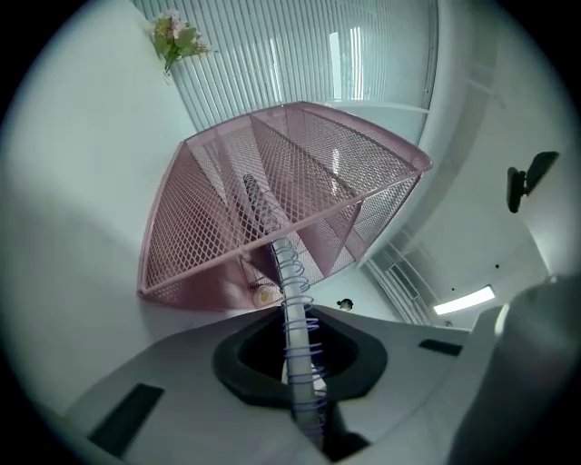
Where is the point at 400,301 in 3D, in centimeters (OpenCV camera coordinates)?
(235.6, 144.6, 236.4)

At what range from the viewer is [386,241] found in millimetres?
2658

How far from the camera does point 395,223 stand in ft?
6.869

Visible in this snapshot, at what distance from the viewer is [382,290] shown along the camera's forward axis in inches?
119.05

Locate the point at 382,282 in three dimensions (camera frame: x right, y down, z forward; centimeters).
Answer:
(213.6, 114.3, 282.6)

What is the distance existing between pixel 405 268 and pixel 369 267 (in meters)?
0.853

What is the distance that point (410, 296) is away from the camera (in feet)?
7.280

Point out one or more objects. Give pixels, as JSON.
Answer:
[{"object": "spiral wire", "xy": [295, 300]}]

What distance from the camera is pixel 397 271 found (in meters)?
2.549

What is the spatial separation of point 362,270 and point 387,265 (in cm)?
64.2

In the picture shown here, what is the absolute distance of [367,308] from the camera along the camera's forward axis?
284.4 centimetres

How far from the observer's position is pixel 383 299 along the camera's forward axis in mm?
2895

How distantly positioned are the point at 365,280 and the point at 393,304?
3.223 ft

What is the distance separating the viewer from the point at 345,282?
317.7 cm

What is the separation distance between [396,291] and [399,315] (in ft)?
2.651
